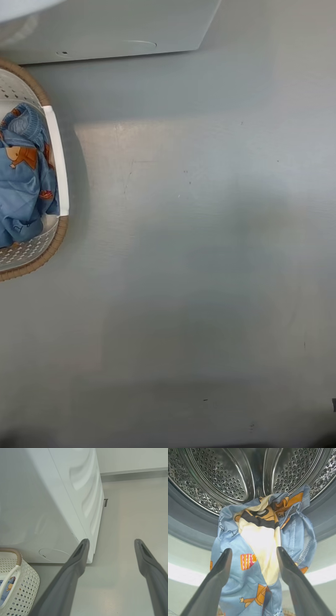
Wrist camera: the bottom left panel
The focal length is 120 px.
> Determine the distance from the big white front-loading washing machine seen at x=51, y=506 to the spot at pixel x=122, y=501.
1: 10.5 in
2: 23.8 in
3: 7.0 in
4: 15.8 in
2
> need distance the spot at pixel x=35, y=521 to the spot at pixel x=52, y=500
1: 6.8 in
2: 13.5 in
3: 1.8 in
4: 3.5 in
4
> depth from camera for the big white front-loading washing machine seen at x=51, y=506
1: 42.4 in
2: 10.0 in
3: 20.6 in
2
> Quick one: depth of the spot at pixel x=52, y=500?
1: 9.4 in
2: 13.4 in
1
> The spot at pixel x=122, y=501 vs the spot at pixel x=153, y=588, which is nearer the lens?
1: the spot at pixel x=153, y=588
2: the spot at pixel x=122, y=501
1
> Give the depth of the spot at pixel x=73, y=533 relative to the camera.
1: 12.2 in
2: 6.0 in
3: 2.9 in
1
